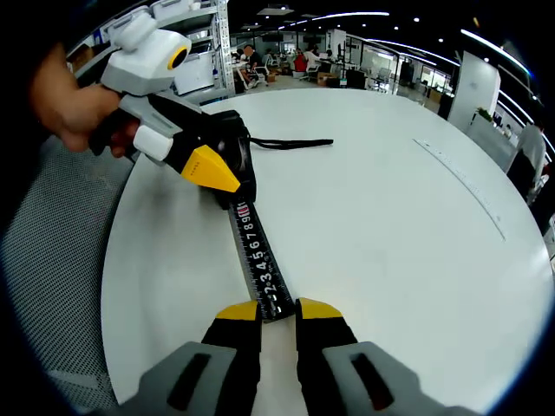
**Say the depth of pixel (x=171, y=198). Tell me briefly.**
19.9 cm.

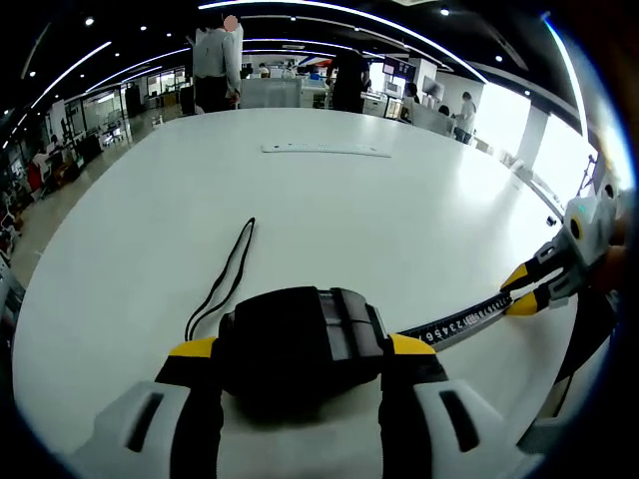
**Say the depth of pixel (x=259, y=172). Tell me briefly.**
31.6 cm.

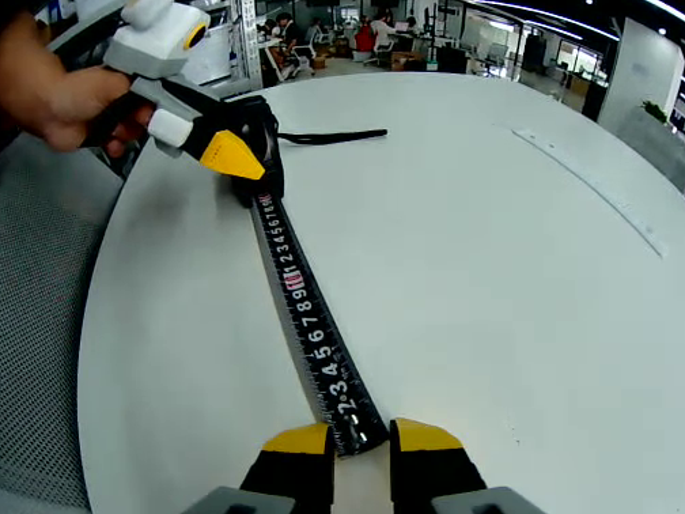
**Say the depth of pixel (x=466, y=420). Tell me briefly.**
11.3 cm.

